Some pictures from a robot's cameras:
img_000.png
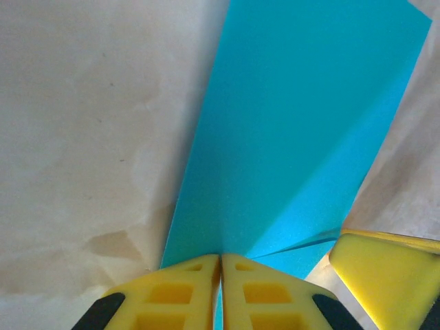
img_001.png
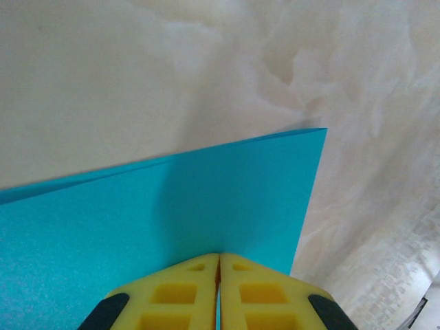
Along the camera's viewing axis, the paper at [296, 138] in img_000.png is 0.093 m out.
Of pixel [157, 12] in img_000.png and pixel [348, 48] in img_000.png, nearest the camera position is pixel [157, 12] in img_000.png.
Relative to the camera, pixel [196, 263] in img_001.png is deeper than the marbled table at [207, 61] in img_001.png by 0.020 m.
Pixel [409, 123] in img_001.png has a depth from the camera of 0.138 m.
